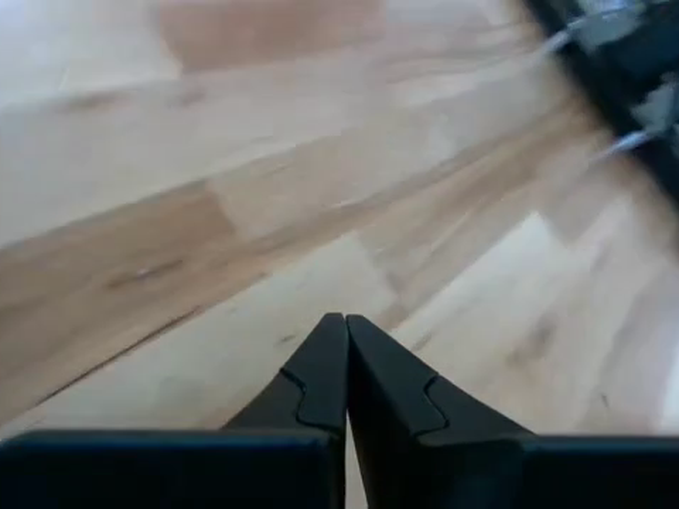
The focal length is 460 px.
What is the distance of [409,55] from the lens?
276mm

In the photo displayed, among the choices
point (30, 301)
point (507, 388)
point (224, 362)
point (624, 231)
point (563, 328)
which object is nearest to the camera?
point (30, 301)

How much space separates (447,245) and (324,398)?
0.172 m

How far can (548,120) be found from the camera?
1.142 feet

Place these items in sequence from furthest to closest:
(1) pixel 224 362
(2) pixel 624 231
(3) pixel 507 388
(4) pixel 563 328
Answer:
(2) pixel 624 231
(4) pixel 563 328
(3) pixel 507 388
(1) pixel 224 362

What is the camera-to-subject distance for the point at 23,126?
0.440 feet

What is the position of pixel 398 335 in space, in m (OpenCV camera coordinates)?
(0.023, 0.033, 0.187)

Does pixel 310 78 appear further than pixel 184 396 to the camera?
Yes

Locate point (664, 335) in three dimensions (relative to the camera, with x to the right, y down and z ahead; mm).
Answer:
(210, 53, 315)

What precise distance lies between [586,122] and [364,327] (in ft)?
1.216

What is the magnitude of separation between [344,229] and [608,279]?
203mm

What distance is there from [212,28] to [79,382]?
0.155 m

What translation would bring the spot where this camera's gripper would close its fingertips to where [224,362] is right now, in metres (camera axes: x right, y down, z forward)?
(-0.037, 0.014, 0.032)

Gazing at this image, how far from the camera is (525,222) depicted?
0.274 meters

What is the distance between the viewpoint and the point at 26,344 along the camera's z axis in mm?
113

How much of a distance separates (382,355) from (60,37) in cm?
15.9

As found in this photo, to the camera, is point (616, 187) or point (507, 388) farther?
point (616, 187)

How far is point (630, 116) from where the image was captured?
16.50 inches

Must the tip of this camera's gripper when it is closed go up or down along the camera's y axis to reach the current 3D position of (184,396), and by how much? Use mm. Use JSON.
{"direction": "down", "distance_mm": 22}

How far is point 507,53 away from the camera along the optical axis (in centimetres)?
35.5

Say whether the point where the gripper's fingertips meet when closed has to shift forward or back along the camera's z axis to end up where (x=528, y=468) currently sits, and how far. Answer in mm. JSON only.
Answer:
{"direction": "back", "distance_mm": 74}

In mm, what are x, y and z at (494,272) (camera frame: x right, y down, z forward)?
(78, 9, 239)

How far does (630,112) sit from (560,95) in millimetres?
86

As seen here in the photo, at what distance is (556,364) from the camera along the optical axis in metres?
0.239

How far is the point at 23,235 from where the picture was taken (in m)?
0.123

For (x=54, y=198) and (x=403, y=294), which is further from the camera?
(x=403, y=294)

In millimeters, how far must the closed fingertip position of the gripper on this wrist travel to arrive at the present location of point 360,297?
74
